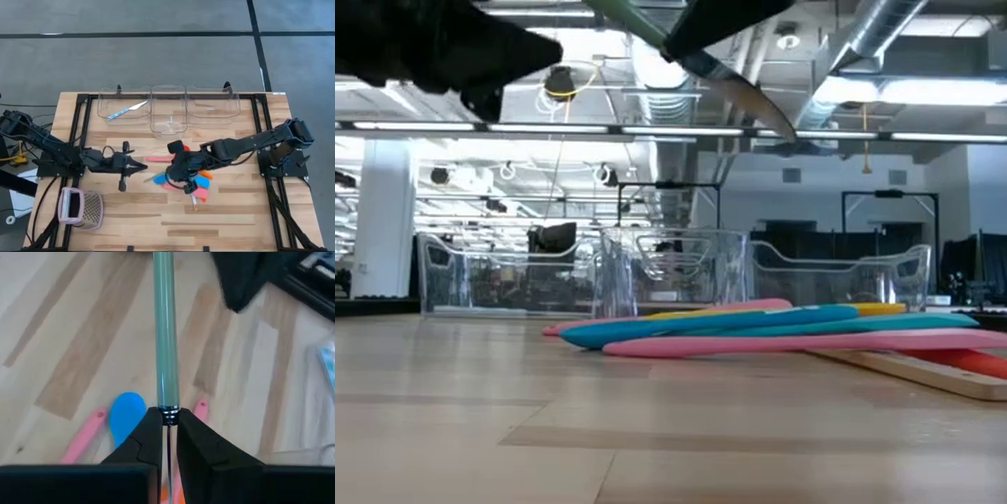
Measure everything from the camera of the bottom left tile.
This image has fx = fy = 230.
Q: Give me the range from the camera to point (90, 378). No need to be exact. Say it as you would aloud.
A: Eleven inches
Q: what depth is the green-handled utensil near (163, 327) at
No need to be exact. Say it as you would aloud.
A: Four inches
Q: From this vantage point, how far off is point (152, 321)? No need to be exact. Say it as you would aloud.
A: Fourteen inches
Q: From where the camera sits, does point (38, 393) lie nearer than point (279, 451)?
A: Yes
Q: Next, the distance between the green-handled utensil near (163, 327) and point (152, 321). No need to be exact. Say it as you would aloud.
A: Ten inches
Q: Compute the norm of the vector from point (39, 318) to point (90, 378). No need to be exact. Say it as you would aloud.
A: Four inches
